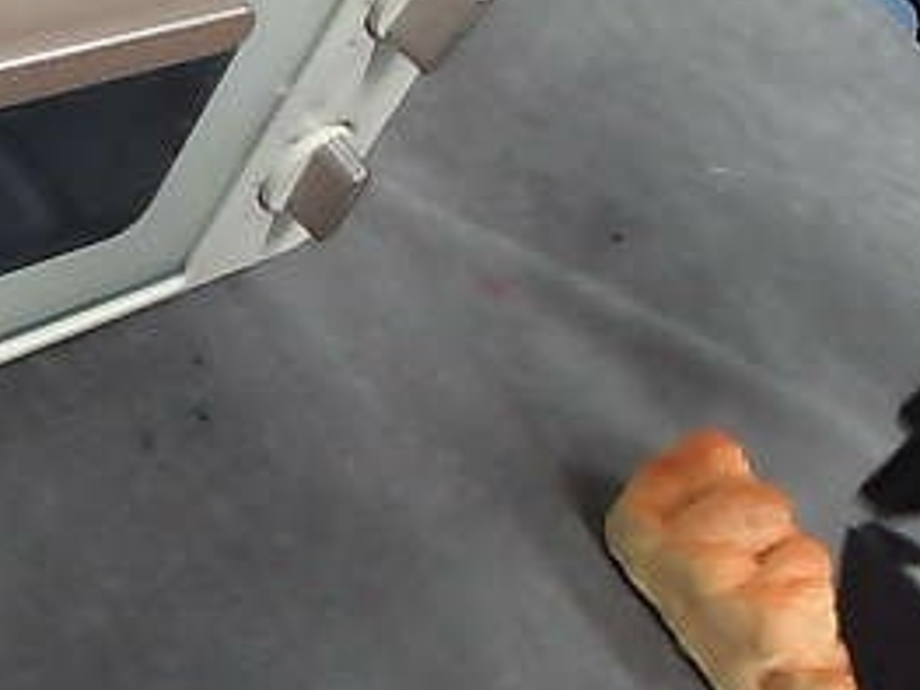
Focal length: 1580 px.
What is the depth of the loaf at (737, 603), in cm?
52.4
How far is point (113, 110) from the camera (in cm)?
41.7
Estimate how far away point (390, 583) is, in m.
0.50
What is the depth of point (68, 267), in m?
0.45
